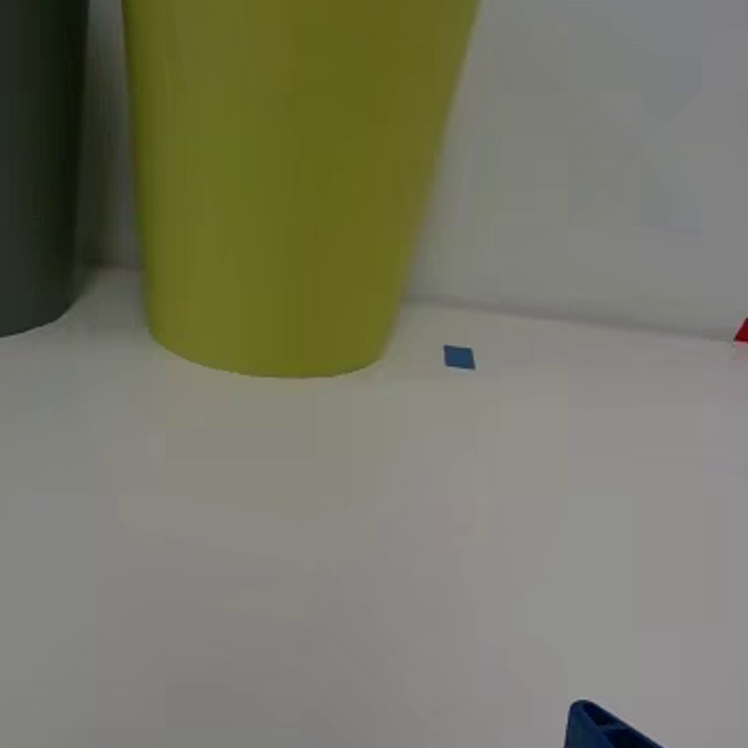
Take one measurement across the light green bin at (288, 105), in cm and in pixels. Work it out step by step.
Actual size ≈ 16.6 cm
Opposite edges: (133, 123), (438, 145)
Size in pixels = √((438 - 133)² + (145 - 123)²) = 306 px
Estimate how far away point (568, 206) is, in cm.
58.2
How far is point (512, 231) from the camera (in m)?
0.595
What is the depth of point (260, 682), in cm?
26.6
